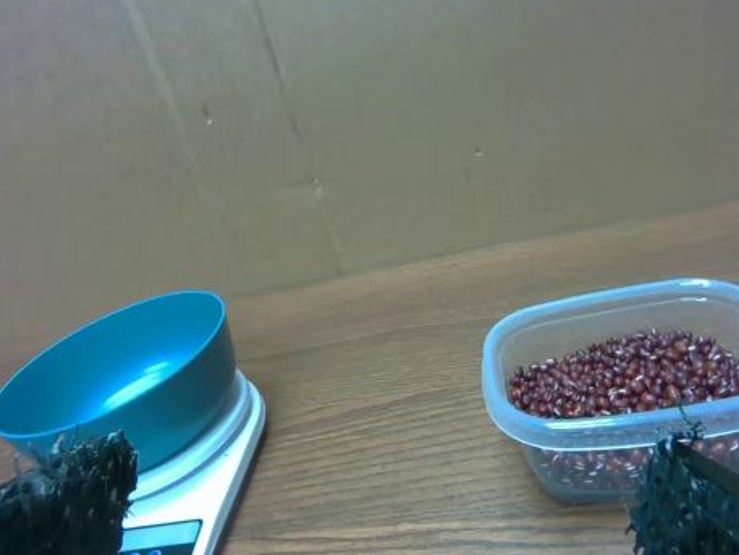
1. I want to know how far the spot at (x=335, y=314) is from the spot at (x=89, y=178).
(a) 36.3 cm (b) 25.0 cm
(a)
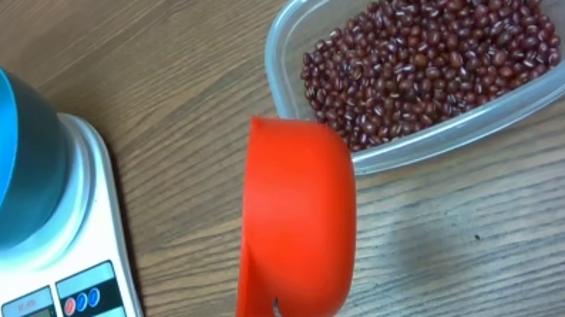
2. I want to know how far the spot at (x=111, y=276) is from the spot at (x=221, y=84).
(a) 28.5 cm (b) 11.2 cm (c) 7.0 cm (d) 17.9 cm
(d)
